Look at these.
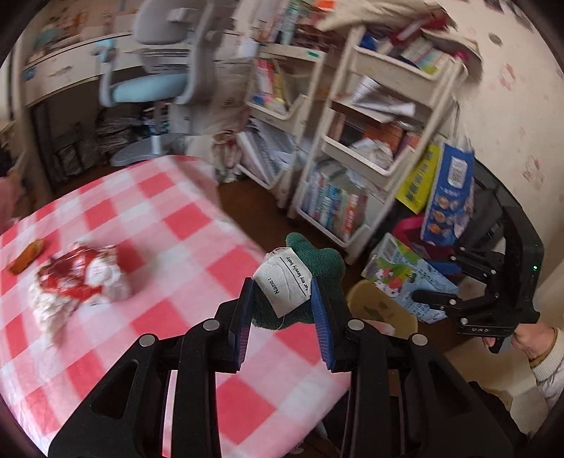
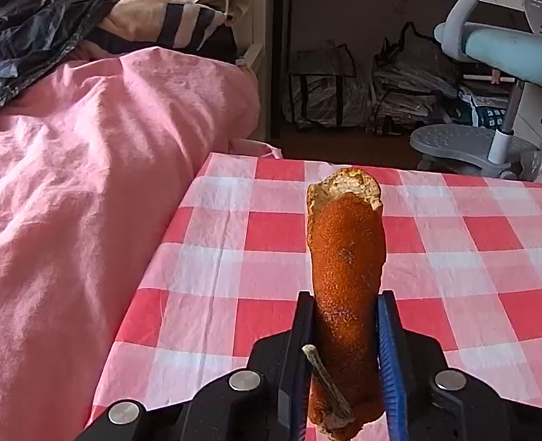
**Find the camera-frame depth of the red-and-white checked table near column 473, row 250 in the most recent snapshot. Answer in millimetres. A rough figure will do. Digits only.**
347

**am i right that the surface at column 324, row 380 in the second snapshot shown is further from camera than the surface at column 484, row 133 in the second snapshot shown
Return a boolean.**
False

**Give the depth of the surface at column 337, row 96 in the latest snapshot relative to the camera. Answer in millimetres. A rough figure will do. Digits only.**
1362

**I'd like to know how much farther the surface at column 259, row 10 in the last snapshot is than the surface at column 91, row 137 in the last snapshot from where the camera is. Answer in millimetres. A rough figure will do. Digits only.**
539

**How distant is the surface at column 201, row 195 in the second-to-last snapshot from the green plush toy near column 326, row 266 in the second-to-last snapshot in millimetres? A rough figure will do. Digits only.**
262

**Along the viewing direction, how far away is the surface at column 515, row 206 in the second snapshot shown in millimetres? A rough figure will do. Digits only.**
396

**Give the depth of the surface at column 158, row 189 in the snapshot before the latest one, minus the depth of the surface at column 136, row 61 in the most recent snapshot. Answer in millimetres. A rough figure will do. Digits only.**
-228

